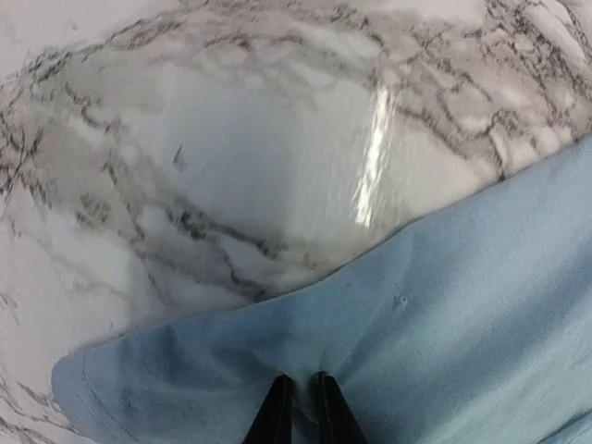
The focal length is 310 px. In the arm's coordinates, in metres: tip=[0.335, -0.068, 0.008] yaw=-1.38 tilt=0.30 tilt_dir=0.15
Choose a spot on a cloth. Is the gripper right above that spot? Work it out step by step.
Cloth: pixel (450, 333)
Going straight down, the gripper lands at: (304, 390)
Offset right in the image: about 0.046 m
Offset up in the image: about 0.019 m
Image right, in the arm's axes = (cos(yaw), sin(yaw)) = (cos(-1.38), sin(-1.38)) = (0.190, -0.982)
Image up, in the arm's axes = (-sin(yaw), cos(yaw)) = (0.982, 0.190)
Move = offset right * image right + offset up * image up = 0.046 * (0.190, -0.982) + 0.019 * (0.982, 0.190) = (0.027, -0.042) m
New position = tip + move = (0.335, -0.068) + (0.027, -0.042) = (0.362, -0.110) m
Distance to move = sqrt(0.027^2 + (-0.042)^2) = 0.050 m
Lined up (within 0.02 m)? 0.050 >= 0.02, so no
